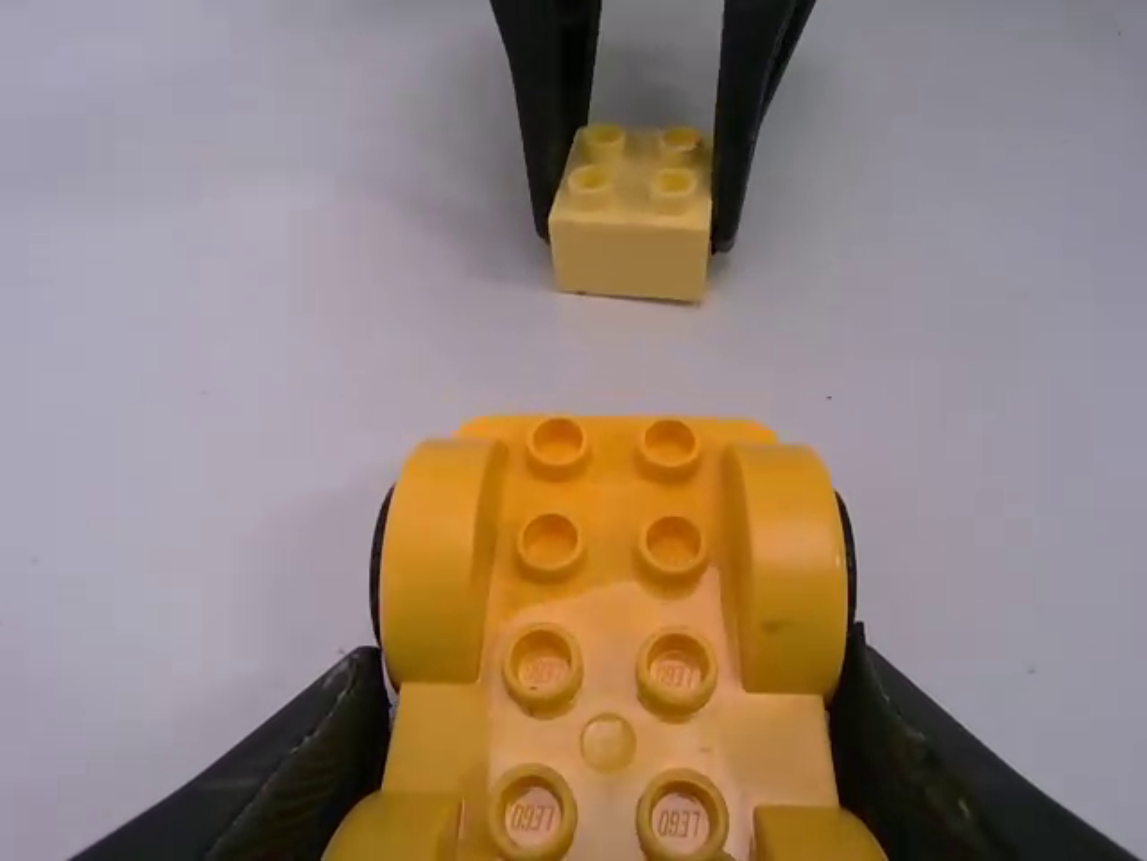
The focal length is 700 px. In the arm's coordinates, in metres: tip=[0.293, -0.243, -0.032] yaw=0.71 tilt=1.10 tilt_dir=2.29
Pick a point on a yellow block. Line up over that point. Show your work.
Yellow block: at (631, 214)
Where the gripper would land: (592, 691)
Error right in the image ≈ 0.010 m
Error up in the image ≈ 0.089 m
Image right, in the arm's axes = (cos(yaw), sin(yaw)) = (cos(0.71), sin(0.71)) = (0.758, 0.652)
Image up, in the arm's axes = (-sin(yaw), cos(yaw)) = (-0.652, 0.758)
Move = error right * image right + error up * image up = 0.010 * (0.758, 0.652) + 0.089 * (-0.652, 0.758) = (-0.050, 0.074) m
Target = tip + move = (0.293, -0.243) + (-0.050, 0.074) = (0.243, -0.169) m
Distance to move = sqrt((-0.050)^2 + 0.074^2) = 0.089 m
Already lined up (within 0.02 m)? 0.089 >= 0.02, so no
